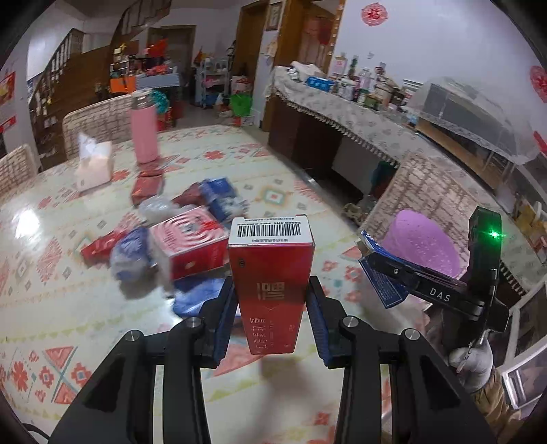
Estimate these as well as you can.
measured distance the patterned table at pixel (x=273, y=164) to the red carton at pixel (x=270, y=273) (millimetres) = 452
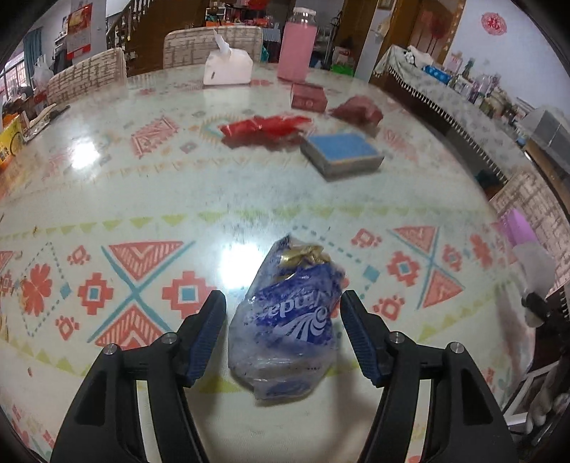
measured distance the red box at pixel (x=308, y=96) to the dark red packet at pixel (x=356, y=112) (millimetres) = 80
